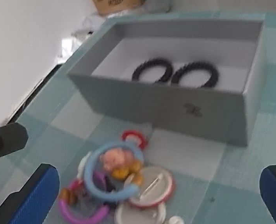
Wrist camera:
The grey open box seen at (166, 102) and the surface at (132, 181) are 68 mm apart.
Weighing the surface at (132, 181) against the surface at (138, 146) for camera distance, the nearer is the surface at (132, 181).
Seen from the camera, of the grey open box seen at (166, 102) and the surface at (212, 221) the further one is the grey open box seen at (166, 102).
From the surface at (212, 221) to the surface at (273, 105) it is 119 mm.
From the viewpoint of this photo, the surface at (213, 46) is 239 mm away.
